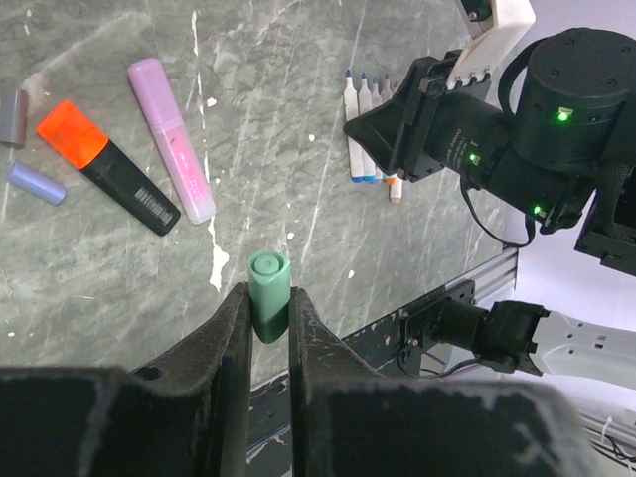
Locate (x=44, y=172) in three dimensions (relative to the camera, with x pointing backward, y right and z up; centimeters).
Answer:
(-25.0, -16.7, 4.0)

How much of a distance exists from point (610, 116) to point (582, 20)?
0.595m

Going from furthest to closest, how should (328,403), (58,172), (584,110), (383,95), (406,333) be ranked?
(406,333)
(383,95)
(58,172)
(584,110)
(328,403)

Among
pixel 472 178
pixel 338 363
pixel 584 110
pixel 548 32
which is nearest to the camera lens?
pixel 338 363

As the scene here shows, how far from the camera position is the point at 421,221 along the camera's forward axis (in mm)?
577

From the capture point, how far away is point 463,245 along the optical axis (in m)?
0.677

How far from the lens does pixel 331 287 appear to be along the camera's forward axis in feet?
1.515

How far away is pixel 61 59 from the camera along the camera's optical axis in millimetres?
247

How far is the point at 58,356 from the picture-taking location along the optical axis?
0.271 m

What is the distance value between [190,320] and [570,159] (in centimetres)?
28.9

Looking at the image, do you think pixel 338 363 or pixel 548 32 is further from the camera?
pixel 548 32

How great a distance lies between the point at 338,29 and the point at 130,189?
25.9 centimetres

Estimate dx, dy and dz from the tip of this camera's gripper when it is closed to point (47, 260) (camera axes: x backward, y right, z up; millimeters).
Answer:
(-109, -155, 4)

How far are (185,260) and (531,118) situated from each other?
0.835 feet

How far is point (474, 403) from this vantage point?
0.034 metres

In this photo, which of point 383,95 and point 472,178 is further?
point 383,95

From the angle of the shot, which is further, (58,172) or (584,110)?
(58,172)

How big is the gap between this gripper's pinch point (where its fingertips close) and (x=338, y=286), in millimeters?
326

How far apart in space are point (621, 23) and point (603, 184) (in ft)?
1.854

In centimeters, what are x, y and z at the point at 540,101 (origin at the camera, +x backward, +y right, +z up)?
(-24.4, 12.3, 7.6)

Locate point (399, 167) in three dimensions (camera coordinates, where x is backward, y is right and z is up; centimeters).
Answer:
(-37.9, 7.1, 6.2)

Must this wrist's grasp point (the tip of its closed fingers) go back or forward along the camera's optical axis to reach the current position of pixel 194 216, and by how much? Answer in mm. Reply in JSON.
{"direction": "forward", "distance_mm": 168}

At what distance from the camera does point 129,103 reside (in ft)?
0.920

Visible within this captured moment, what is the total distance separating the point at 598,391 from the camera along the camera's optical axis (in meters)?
0.792

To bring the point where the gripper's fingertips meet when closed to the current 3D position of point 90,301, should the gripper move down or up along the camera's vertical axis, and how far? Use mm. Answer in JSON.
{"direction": "down", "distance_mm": 24}

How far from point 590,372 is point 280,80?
1.466 feet

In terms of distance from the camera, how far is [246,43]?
13.41 inches
